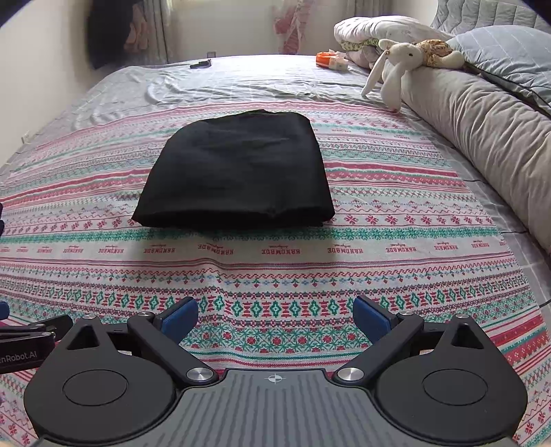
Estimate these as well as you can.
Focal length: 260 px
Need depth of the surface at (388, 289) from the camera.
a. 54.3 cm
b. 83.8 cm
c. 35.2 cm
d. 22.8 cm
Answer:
d
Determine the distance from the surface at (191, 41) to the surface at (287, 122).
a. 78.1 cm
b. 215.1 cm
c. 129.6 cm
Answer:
b
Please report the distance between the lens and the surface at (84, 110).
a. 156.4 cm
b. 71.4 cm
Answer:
b
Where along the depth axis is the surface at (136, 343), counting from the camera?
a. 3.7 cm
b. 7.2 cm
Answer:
b
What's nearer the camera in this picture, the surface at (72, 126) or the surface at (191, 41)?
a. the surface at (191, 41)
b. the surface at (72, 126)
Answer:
b
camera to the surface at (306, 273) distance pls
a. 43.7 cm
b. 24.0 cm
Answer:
b
